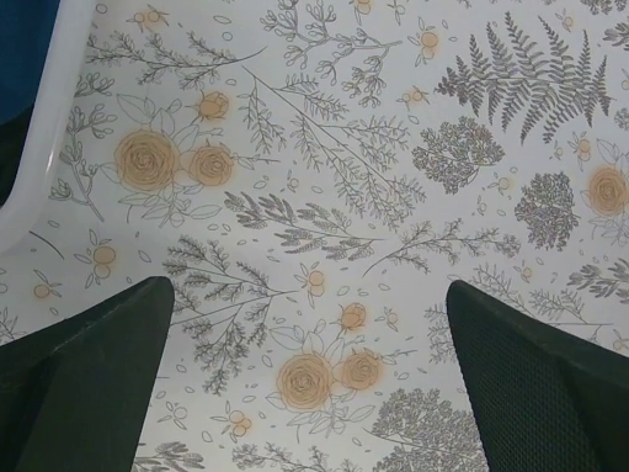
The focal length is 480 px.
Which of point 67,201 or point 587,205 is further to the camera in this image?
point 587,205

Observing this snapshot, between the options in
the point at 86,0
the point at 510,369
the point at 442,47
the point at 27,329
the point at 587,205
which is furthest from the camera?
the point at 587,205

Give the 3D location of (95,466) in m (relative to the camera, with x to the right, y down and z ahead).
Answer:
(-0.046, 0.048, 0.100)

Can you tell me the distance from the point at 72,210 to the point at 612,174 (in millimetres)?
409

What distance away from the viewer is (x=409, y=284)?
0.35 metres

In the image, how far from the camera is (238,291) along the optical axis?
32.3 centimetres

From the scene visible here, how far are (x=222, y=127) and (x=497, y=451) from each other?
26.1cm

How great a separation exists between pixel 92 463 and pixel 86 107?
25.5cm

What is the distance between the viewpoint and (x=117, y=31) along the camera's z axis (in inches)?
11.85

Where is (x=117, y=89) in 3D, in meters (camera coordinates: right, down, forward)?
(-0.125, -0.093, 0.302)

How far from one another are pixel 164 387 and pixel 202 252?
91 mm

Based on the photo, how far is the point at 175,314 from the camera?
1.028ft

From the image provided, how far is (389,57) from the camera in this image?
346mm

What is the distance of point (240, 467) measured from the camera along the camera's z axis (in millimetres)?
325

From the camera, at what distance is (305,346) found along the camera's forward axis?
1.098ft

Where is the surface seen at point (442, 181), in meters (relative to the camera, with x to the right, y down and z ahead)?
(0.095, -0.040, 0.357)

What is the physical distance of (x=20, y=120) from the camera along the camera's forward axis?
0.21 meters

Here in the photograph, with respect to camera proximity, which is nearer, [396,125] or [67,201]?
[67,201]

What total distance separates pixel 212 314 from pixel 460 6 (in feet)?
0.95

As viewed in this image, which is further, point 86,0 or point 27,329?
point 27,329

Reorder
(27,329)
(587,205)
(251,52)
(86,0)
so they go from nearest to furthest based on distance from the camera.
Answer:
(86,0)
(27,329)
(251,52)
(587,205)

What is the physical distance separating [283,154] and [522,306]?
219 millimetres

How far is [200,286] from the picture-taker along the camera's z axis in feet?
1.04
